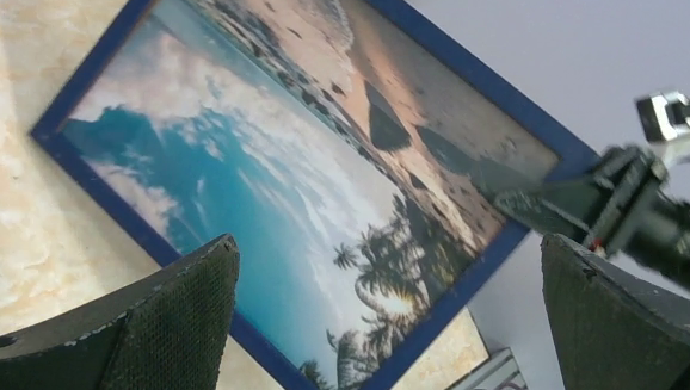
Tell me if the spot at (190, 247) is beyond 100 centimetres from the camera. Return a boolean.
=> false
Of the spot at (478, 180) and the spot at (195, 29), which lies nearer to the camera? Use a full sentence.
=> When the spot at (478, 180) and the spot at (195, 29) are compared by distance to the camera, the closer is the spot at (478, 180).
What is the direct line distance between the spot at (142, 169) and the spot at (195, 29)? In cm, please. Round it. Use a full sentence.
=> Between the spot at (142, 169) and the spot at (195, 29), the distance is 15 centimetres.
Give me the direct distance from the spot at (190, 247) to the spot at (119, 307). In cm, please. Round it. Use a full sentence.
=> The distance from the spot at (190, 247) to the spot at (119, 307) is 44 centimetres.
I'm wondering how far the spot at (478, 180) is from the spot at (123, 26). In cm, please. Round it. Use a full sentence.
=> The estimated distance from the spot at (478, 180) to the spot at (123, 26) is 38 centimetres.
